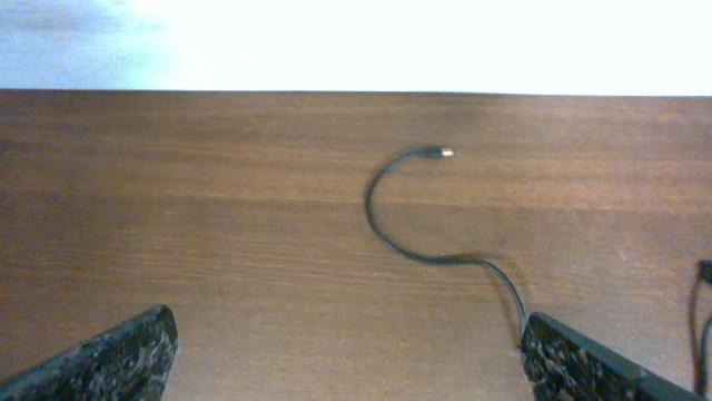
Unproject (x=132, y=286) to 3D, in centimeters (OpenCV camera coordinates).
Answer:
(-26.9, 10.2, 43.0)

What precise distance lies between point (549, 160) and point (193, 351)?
474 millimetres

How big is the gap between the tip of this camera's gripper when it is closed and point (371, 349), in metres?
0.328

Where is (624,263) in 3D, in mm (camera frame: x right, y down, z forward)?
(301, 70, 402)

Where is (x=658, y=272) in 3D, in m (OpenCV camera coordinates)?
(0.335, 0.079, 0.398)

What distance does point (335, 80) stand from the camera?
459 millimetres

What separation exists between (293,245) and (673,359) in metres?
0.427

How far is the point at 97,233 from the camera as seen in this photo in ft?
1.477

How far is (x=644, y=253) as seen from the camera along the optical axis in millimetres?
404

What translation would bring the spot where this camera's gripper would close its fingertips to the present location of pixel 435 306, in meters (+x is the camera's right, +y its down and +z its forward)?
(0.089, 0.084, 0.308)

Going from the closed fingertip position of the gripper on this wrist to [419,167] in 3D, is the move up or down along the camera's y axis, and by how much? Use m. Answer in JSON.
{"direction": "up", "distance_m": 0.075}

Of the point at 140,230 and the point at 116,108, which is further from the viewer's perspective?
the point at 116,108

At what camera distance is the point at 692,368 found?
0.372m

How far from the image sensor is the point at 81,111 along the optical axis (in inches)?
19.56

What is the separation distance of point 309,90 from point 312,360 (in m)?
0.333

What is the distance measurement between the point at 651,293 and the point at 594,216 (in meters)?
0.099

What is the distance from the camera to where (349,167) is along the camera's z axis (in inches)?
17.76

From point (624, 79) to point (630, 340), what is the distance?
11.70 inches

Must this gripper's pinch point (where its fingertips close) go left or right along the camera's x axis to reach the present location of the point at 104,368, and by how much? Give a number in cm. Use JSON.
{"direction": "left", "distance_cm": 4.6}

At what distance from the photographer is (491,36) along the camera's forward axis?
1.211 ft

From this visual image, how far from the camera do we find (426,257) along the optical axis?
0.417 m

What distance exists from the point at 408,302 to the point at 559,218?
201mm

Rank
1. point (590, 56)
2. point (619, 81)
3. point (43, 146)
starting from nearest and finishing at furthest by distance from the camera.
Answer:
point (590, 56), point (619, 81), point (43, 146)

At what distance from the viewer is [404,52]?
1.313 feet

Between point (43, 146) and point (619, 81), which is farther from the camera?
point (43, 146)

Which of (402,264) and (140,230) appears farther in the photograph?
(140,230)

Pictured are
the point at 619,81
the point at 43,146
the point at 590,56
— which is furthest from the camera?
the point at 43,146
